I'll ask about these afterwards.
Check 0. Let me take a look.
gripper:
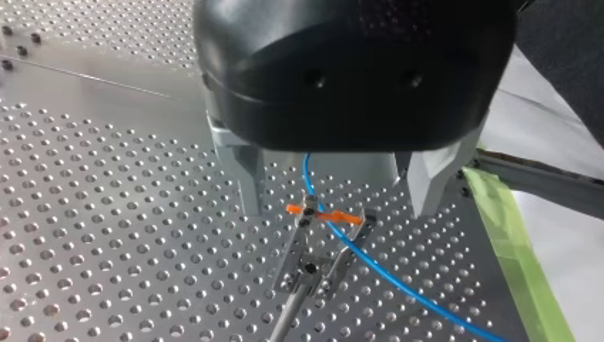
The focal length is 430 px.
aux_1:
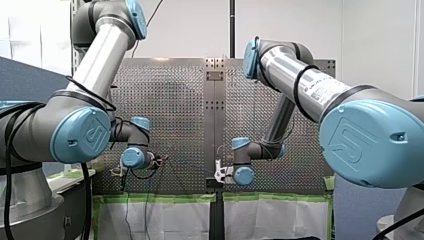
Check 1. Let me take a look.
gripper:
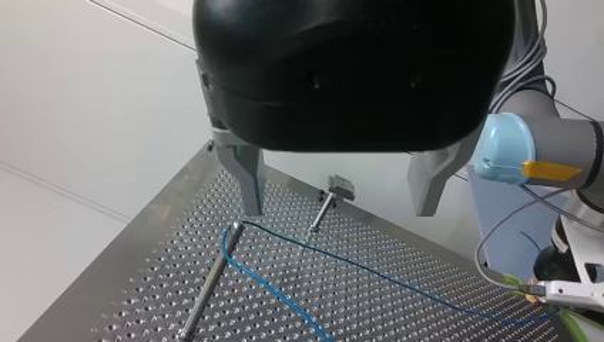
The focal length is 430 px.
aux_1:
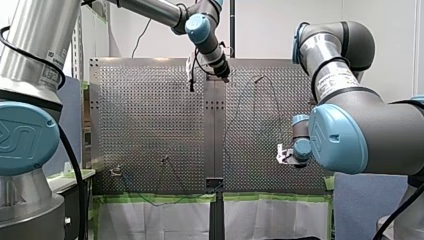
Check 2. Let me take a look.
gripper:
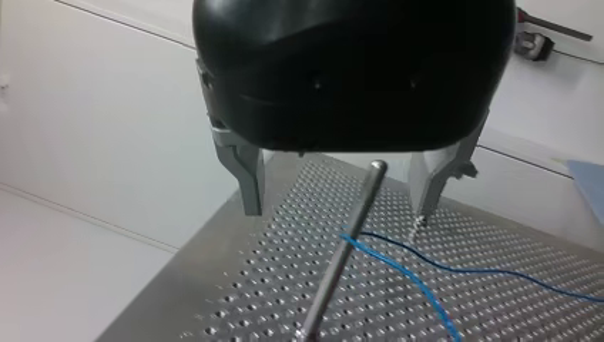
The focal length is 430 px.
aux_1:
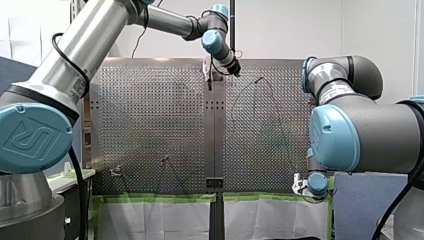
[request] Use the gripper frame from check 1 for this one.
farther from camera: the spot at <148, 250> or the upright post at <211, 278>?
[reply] the spot at <148, 250>
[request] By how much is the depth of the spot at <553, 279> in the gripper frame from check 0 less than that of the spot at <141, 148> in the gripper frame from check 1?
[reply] 100.0 cm
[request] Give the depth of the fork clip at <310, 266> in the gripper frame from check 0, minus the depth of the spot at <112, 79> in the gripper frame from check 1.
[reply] -112.0 cm
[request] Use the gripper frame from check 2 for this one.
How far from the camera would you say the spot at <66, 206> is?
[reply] 150.1 cm
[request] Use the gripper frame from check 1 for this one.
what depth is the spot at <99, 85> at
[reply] 134.7 cm
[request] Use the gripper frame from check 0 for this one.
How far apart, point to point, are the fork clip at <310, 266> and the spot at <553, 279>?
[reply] 33.3 cm
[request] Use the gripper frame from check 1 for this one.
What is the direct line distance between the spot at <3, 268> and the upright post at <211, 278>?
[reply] 110.4 cm
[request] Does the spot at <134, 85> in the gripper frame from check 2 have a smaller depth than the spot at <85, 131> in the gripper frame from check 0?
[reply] no
